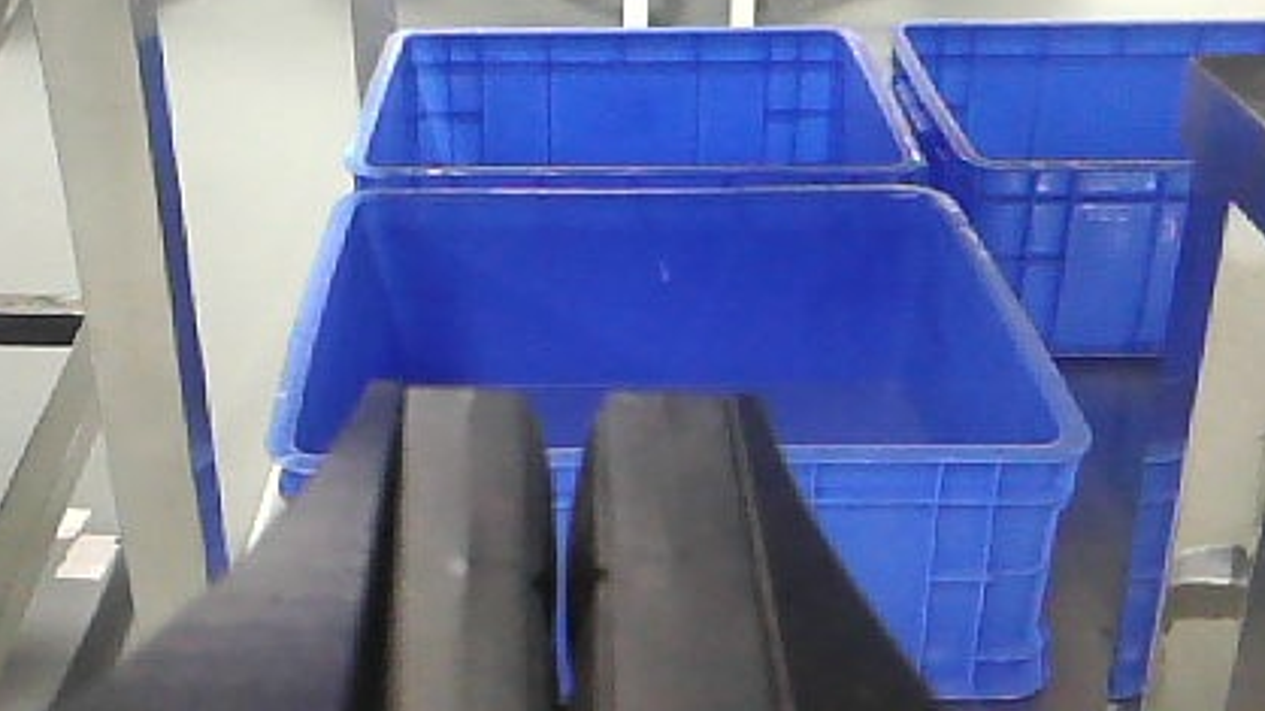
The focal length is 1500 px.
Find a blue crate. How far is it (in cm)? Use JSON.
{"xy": [555, 107], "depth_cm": 134.9}
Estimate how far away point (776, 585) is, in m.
0.09
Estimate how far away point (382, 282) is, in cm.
102.8
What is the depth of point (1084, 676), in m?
0.84
